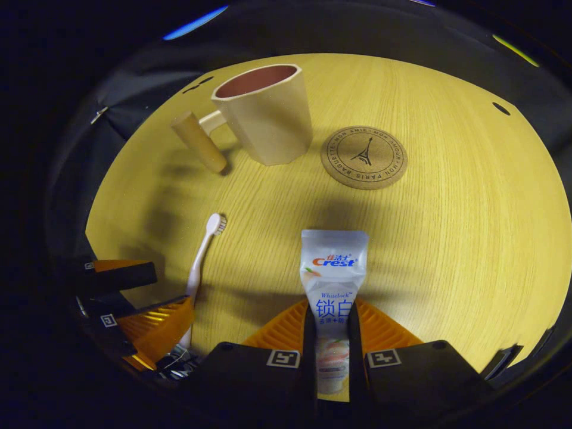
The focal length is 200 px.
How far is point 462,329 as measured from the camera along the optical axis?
8.6 cm

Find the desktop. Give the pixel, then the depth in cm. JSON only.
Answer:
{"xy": [466, 239], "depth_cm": 12.1}

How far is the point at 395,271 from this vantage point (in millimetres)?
136

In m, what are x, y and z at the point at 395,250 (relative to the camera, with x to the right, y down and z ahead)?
(0.094, 0.036, 0.143)

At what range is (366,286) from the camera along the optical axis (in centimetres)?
13.9

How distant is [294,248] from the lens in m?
0.17

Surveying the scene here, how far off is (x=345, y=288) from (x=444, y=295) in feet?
0.33

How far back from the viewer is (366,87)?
0.24m

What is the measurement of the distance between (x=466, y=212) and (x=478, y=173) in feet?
0.25

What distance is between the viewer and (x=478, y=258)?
109mm

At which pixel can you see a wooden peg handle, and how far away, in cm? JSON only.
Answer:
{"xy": [199, 142], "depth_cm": 15.1}

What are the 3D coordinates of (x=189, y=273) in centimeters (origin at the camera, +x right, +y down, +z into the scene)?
(-11.1, 7.1, 18.7)

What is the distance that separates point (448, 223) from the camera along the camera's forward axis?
5.28 inches

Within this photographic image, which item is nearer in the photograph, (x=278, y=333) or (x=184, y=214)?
(x=278, y=333)

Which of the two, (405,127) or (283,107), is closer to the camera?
(283,107)

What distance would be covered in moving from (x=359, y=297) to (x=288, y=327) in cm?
7.2

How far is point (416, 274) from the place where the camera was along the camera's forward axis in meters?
0.13

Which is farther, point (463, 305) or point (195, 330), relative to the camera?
point (195, 330)

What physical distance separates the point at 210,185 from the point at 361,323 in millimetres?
233
